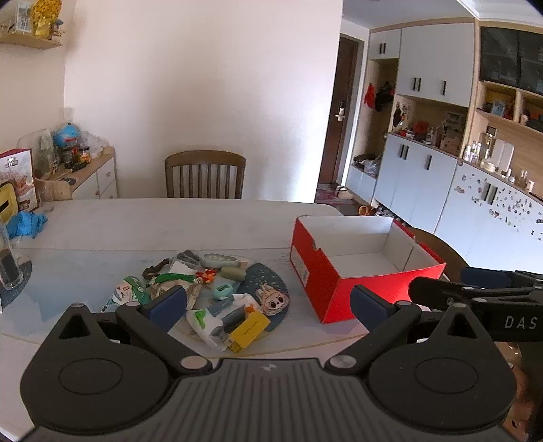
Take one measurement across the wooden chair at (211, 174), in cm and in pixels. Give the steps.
True size ~ 44.1 cm
Opposite edges: (164, 173), (244, 175)
Size in the image = sqrt((244 - 164)**2 + (175 - 173)**2) = 80 px
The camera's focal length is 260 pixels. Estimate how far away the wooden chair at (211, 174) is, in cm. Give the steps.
Depth = focal length * true size / size in the image = 260 * 44.1 / 80 = 143.3 cm
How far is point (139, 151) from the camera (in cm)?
127.2
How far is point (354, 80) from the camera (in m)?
2.77
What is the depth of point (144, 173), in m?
1.34
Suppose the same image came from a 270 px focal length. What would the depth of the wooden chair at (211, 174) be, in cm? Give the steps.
Depth = focal length * true size / size in the image = 270 * 44.1 / 80 = 148.8 cm
